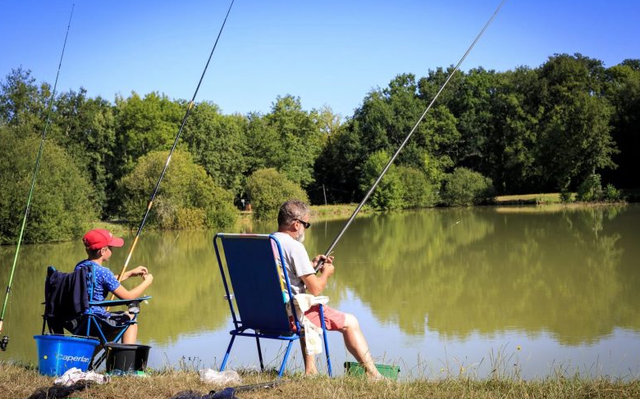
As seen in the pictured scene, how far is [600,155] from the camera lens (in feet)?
117

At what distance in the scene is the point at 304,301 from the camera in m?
3.73

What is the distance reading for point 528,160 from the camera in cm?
3940

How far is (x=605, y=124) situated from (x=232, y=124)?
65.1 feet

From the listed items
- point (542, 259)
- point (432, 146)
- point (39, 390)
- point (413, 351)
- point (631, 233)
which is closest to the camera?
point (39, 390)

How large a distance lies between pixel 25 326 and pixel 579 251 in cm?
1133

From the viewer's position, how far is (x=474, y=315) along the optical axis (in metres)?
8.51

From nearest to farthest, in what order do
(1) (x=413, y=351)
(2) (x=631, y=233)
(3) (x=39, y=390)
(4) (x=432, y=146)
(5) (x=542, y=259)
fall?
1. (3) (x=39, y=390)
2. (1) (x=413, y=351)
3. (5) (x=542, y=259)
4. (2) (x=631, y=233)
5. (4) (x=432, y=146)

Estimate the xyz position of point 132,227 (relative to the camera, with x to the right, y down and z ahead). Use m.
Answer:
(-7.01, 1.04, 25.86)

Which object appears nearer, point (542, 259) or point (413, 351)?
point (413, 351)

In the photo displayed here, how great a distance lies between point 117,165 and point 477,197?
1978 cm

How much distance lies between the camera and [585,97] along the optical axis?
118ft

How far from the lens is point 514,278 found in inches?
451

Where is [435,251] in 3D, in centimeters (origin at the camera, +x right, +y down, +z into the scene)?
(273, 124, 1638)

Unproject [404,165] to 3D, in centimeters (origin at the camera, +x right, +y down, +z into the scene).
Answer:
(518, -212, 4264)

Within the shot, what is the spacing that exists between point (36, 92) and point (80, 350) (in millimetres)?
31025

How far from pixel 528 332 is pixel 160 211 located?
20598 mm

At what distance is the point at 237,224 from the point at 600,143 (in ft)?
64.0

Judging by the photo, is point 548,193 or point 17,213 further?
point 548,193

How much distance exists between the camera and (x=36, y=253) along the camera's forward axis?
57.7 ft

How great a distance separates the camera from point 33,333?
25.5 ft

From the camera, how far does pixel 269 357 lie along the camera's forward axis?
20.8ft

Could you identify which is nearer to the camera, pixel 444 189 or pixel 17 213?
pixel 17 213
